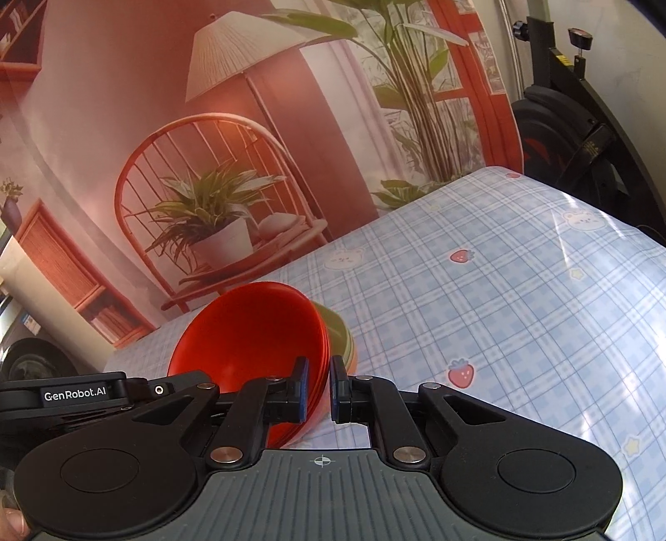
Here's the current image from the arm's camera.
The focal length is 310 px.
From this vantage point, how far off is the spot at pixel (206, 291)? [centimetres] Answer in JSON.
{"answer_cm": 75.6}

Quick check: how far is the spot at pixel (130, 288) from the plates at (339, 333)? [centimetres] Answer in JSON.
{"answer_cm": 66.8}

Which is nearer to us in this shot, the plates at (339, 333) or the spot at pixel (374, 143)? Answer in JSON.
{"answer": "plates at (339, 333)"}

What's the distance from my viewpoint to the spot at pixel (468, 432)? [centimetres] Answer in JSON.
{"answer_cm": 6.0}

